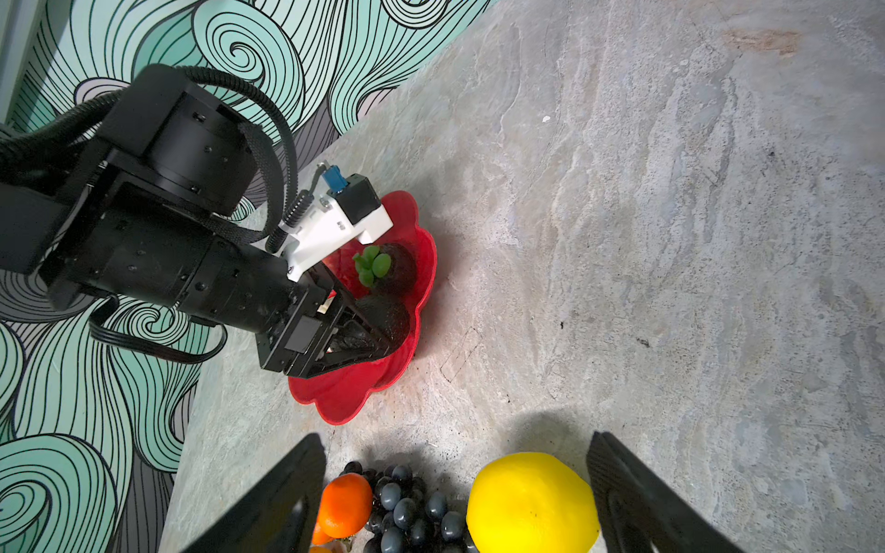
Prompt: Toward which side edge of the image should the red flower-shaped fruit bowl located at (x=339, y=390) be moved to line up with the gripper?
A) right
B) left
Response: A) right

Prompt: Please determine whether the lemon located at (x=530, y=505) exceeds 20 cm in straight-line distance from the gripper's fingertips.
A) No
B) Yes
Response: A) No

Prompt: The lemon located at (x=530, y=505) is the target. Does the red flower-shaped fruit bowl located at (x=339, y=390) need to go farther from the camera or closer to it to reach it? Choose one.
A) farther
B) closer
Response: B) closer

